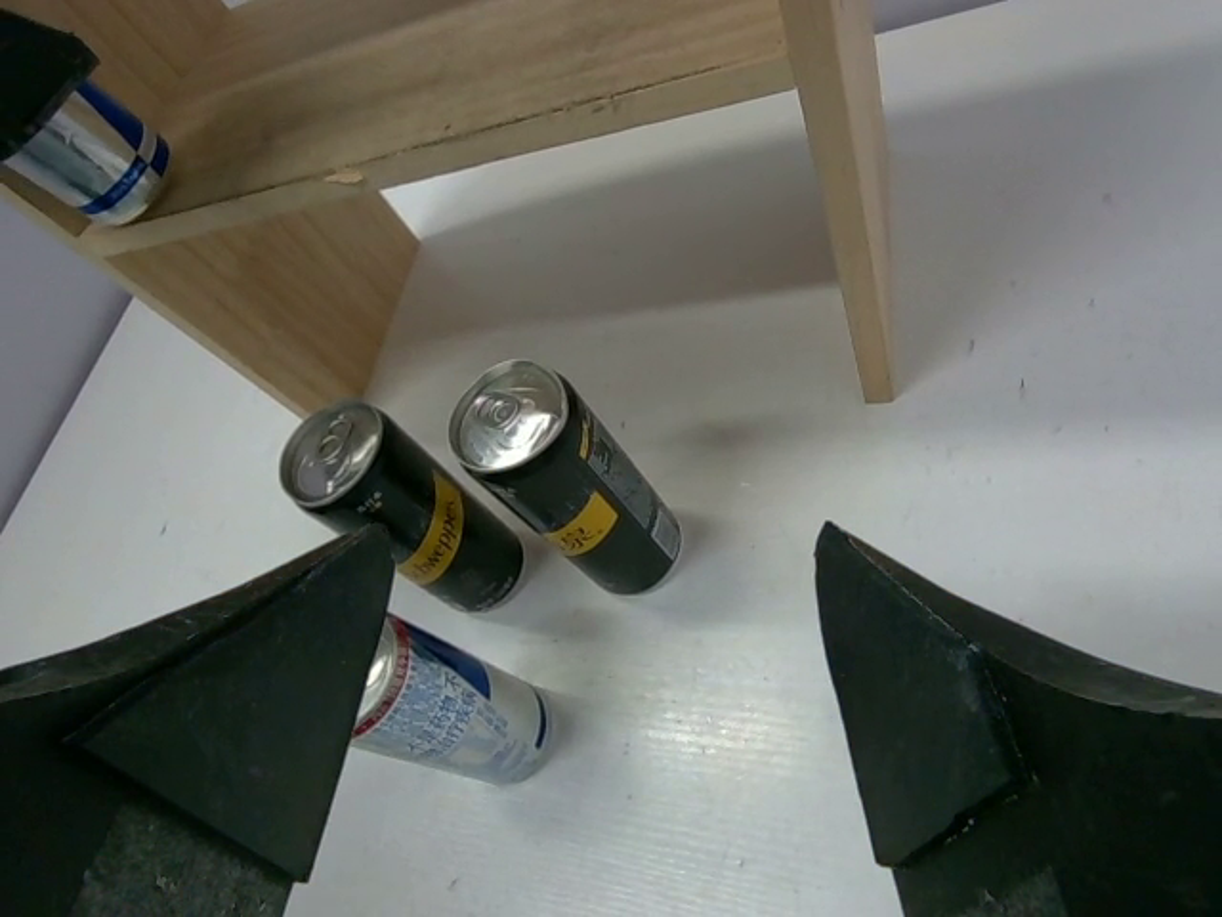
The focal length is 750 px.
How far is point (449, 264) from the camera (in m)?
0.614
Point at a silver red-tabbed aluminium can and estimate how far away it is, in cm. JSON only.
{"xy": [440, 707], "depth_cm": 30.4}
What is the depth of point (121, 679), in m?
0.074
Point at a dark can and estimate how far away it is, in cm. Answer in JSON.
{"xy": [527, 438], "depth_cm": 29.6}
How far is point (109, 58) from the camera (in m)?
0.407
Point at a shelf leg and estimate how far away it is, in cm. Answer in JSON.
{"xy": [829, 33], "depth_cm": 23.5}
